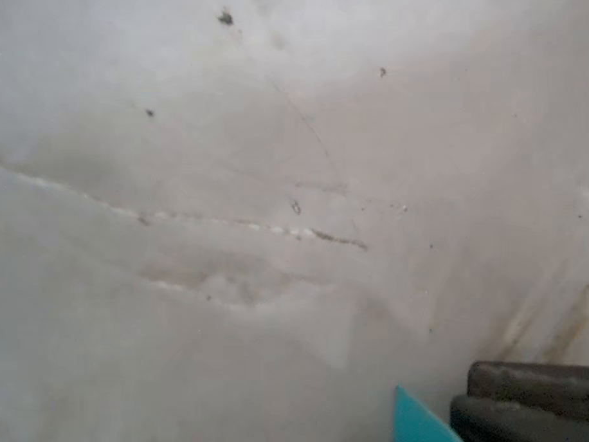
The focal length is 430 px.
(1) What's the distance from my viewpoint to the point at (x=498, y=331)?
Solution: 3.9 in
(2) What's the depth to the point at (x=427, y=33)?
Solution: 3.8 in
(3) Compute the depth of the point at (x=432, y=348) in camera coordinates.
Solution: 3.8 in
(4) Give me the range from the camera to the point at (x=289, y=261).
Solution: 3.6 in
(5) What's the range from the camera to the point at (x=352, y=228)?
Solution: 3.7 in
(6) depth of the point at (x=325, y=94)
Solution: 3.6 in
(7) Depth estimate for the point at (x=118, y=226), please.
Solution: 3.4 in
